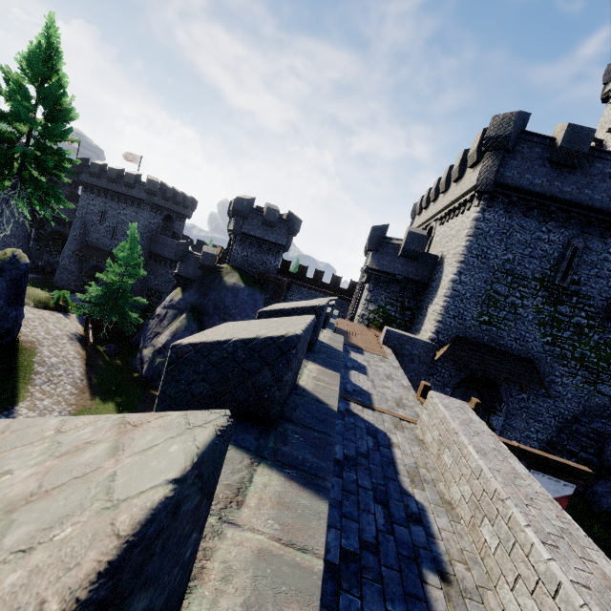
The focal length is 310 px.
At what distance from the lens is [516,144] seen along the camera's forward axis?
1602cm

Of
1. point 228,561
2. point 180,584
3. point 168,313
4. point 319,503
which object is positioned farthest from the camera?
point 168,313

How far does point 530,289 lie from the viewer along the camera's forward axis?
16953 mm

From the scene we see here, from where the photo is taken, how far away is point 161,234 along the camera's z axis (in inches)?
1836

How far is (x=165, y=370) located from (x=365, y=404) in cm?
667

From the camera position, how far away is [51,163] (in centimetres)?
1634

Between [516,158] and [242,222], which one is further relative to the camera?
[242,222]

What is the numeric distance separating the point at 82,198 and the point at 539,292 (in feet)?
167

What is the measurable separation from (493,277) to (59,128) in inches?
993

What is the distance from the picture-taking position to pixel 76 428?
1.18 m

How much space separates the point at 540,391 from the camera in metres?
17.4

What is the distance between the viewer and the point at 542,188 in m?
16.0

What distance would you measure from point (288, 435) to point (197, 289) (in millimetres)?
28018

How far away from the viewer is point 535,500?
4414mm

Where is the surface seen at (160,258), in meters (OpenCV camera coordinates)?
(-19.80, -6.47, 41.81)

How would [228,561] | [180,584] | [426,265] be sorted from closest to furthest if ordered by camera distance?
[180,584]
[228,561]
[426,265]

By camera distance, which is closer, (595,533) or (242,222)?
(595,533)

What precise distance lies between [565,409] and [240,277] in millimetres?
25707

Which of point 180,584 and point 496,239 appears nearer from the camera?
point 180,584

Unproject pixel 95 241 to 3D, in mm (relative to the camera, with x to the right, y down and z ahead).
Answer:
(-28316, -8708, 41281)

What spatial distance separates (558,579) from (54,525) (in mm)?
4673

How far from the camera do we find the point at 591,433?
1666cm

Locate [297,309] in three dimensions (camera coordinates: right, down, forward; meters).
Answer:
(-0.16, 0.08, 5.89)
